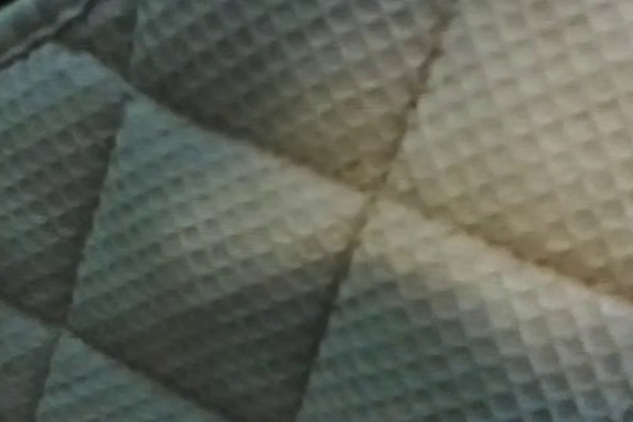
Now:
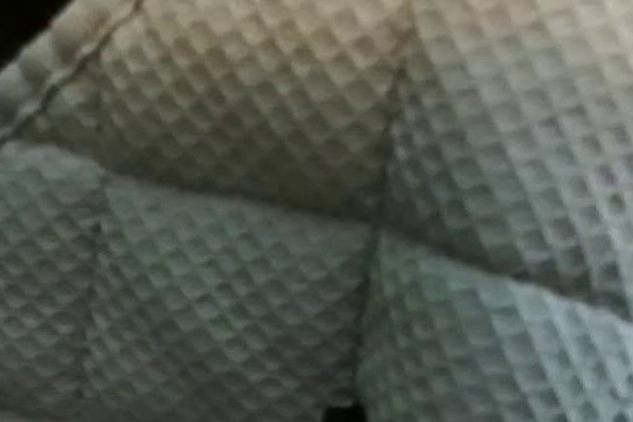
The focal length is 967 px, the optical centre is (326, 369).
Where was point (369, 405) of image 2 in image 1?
moved
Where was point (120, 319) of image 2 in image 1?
moved
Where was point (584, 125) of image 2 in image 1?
moved
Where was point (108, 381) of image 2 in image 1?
moved
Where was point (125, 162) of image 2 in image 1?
moved
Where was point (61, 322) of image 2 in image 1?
moved
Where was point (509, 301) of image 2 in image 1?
moved
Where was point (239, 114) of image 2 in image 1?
moved
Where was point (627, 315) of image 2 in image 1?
moved
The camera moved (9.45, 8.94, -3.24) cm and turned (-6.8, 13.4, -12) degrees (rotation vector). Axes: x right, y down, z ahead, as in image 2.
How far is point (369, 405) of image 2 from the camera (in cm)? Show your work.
Match in image 1: it moved, so can't triangulate
Depth: about 15.3 cm
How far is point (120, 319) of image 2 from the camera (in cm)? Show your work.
Match in image 1: it moved, so can't triangulate
Depth: about 16.5 cm
